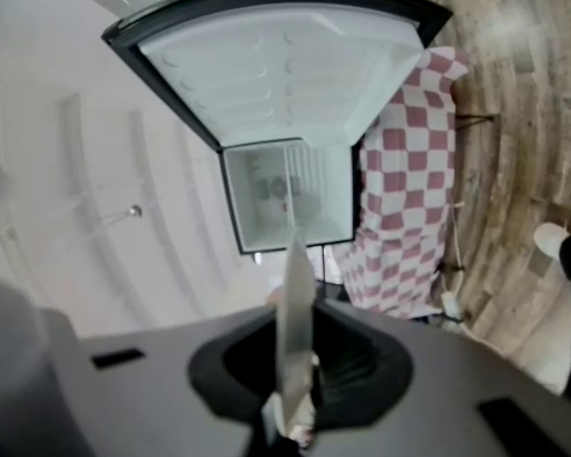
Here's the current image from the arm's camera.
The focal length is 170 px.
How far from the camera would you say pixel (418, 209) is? Approximately 497 mm
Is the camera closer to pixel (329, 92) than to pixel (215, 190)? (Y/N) Y
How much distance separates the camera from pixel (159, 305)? Approximately 2876 mm
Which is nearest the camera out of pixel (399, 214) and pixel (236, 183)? Pixel (399, 214)
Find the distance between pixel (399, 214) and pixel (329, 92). Approximately 432 mm
